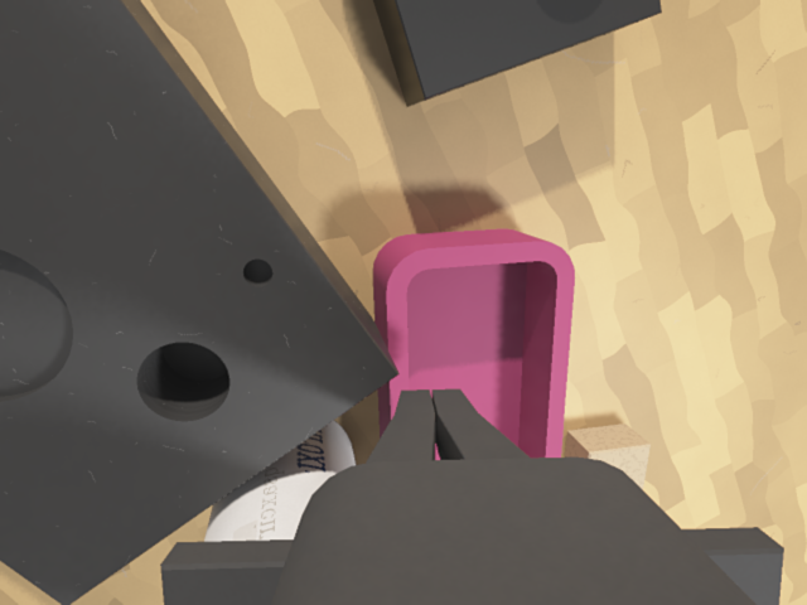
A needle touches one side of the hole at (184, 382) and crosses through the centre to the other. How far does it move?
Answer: 0.9 inches.
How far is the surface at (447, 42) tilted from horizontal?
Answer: 0 degrees.
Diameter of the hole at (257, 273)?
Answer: 0.3 inches.
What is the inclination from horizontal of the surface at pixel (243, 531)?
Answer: 90 degrees.
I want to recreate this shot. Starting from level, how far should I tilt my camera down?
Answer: 70 degrees.
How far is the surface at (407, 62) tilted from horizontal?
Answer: 89 degrees.
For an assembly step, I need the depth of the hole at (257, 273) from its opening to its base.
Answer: 0.2 inches.
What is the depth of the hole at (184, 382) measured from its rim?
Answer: 1.1 inches.
